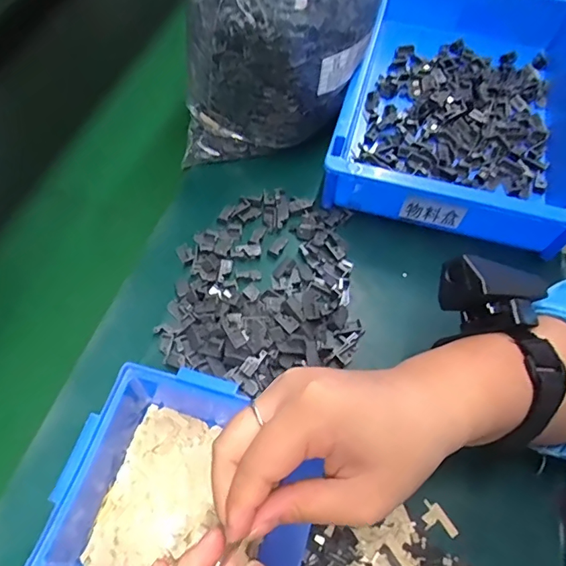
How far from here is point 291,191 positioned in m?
0.446

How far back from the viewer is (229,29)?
1.166 feet

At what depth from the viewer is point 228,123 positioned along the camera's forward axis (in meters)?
0.440

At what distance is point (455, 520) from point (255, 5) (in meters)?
0.372

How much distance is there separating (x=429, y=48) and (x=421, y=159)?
185 mm

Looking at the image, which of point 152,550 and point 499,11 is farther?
point 499,11

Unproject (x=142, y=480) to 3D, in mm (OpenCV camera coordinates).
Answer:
(-92, 129, 306)

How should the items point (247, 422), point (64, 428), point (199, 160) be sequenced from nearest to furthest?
point (247, 422) → point (64, 428) → point (199, 160)

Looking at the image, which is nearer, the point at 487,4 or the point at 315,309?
the point at 315,309

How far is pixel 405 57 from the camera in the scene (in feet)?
1.728

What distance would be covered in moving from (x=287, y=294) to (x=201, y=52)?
210 mm

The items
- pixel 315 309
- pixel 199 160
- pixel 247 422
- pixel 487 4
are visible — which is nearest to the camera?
pixel 247 422

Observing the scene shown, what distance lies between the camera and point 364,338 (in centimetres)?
37.8

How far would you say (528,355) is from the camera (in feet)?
0.886

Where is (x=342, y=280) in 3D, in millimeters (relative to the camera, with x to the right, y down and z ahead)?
(49, -2, 397)

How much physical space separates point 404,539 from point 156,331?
0.224 meters

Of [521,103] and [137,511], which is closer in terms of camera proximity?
[137,511]

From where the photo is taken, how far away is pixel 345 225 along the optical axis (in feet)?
1.425

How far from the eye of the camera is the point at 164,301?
15.04 inches

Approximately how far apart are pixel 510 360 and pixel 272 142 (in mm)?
287

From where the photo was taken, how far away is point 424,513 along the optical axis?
12.40 inches

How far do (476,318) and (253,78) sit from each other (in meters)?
0.246

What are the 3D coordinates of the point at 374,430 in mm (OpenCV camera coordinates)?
(39, 63, 204)
